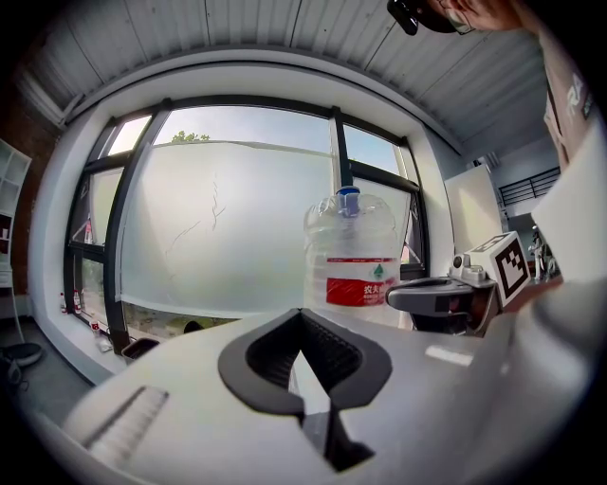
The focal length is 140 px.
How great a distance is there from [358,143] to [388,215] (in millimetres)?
1328

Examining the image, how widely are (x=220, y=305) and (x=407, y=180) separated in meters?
1.928

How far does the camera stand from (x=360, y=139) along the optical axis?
4.045 ft

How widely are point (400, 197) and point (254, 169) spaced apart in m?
1.382

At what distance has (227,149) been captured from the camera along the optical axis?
89.8cm

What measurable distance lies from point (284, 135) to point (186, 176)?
82.3 cm

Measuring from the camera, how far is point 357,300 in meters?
0.266

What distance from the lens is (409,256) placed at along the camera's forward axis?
129.6 cm

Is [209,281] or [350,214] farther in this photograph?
[209,281]

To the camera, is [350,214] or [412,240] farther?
[412,240]

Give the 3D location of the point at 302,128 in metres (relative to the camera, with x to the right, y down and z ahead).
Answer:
(-0.009, -1.006, 1.075)

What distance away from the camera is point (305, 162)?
1025 millimetres

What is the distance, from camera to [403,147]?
133.6 cm

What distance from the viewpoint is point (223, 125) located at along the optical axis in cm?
92.3

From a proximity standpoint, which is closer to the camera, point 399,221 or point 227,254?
point 227,254

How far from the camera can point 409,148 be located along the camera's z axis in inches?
50.25

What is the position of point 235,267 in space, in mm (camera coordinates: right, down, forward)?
(-419, 163, 835)

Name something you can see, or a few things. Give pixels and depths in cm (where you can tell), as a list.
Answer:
- jug (352, 260): 27.8 cm
- water bottle (350, 200)
